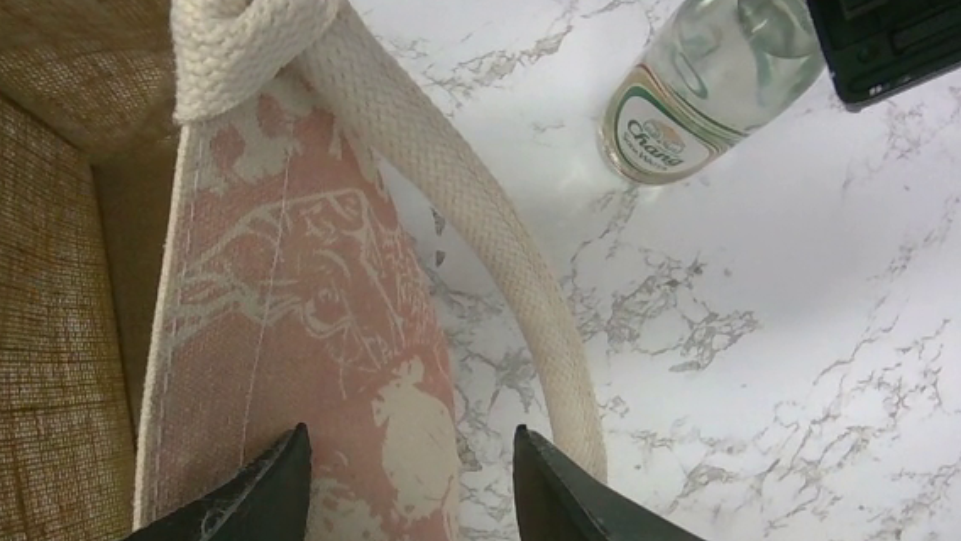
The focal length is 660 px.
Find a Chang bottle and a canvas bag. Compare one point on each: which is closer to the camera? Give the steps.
Chang bottle: at (735, 56), depth ≈ 26.3 cm
Canvas bag: at (254, 14), depth ≈ 10.1 cm
Compare the depths: 10.1 < 26.3
Closer: canvas bag
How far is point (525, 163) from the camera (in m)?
0.374
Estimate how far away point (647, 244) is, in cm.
37.8
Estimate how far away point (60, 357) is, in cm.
29.6
